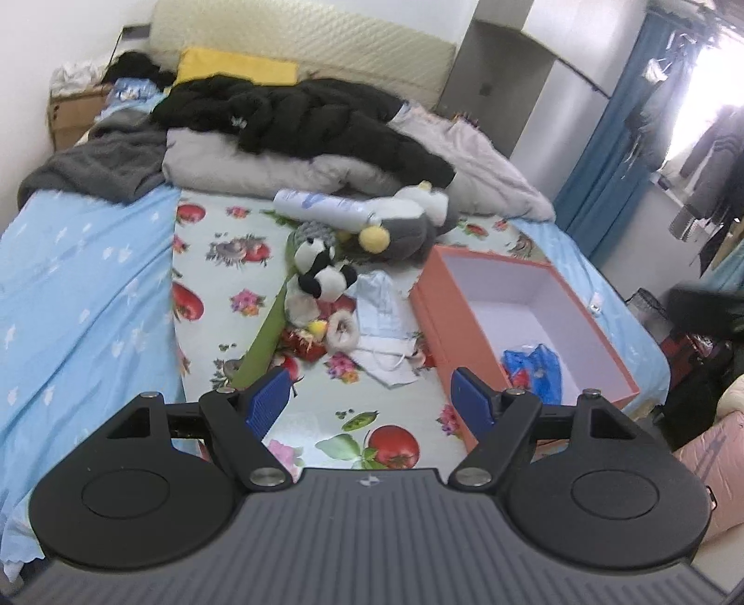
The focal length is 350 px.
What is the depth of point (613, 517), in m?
0.04
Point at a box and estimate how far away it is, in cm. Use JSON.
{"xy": [497, 291], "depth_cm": 68.7}
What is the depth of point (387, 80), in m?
1.84
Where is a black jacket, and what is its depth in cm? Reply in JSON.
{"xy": [311, 118], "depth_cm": 79.5}
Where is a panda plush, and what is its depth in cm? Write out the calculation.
Pixel: (324, 280)
Edge pixels: (297, 248), (342, 294)
Span in pixels = √((342 − 297)² + (294 − 248)²) = 64 px
Real span ≈ 10.1 cm
Distance from the camera = focal length × real span ÷ span in pixels = 350 × 10.1 ÷ 64 = 55.2 cm
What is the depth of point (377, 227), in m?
0.61
